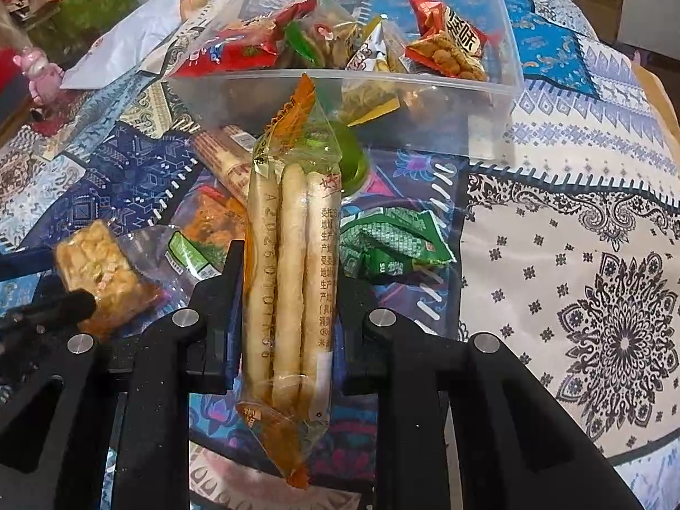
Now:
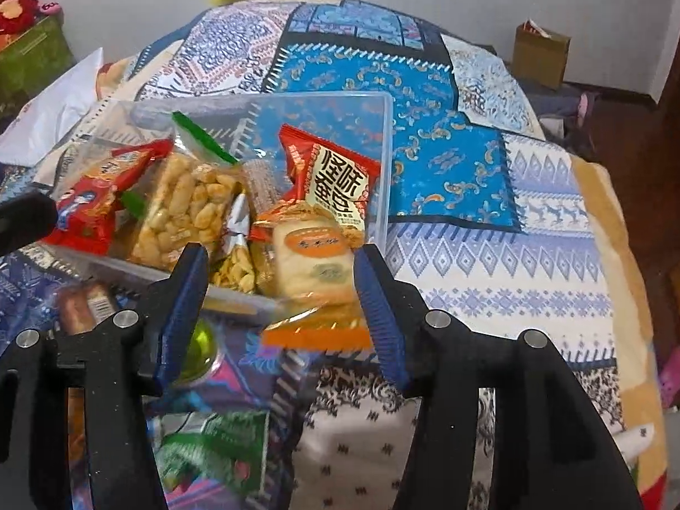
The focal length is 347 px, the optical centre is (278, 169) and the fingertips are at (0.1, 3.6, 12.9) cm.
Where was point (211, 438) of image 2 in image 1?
[393, 219]
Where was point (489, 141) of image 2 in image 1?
[565, 36]
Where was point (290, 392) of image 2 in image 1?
[445, 195]
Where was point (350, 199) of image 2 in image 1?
[469, 52]
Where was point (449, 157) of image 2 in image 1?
[536, 40]
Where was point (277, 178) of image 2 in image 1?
[403, 34]
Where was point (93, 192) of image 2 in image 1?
[242, 34]
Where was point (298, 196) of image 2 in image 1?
[436, 32]
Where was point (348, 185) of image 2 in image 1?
[467, 40]
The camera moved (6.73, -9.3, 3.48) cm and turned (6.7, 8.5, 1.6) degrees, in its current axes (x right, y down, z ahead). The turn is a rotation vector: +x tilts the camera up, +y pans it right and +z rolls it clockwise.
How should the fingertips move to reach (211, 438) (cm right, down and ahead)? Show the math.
In image 1: (393, 219)
Lens distortion: too large to triangulate
Depth by eye ≈ 13.4 cm
Right of the camera ≈ -3.4 cm
Down from the camera ≈ 13.7 cm
From the fingertips = (right, down, depth) - fingertips = (-3.4, 13.7, 13.4) - (0.1, 3.6, 12.9) = (-3.5, 10.1, 0.5) cm
Between the fingers? no
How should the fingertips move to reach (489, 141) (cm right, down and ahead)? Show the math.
In image 1: (565, 36)
Lens distortion: too large to triangulate
Depth by eye ≈ 28.1 cm
Right of the camera ≈ 19.8 cm
Down from the camera ≈ -2.6 cm
From the fingertips = (right, down, depth) - fingertips = (19.8, -2.6, 28.1) - (0.1, 3.6, 12.9) = (19.7, -6.2, 15.2) cm
Between the fingers? no
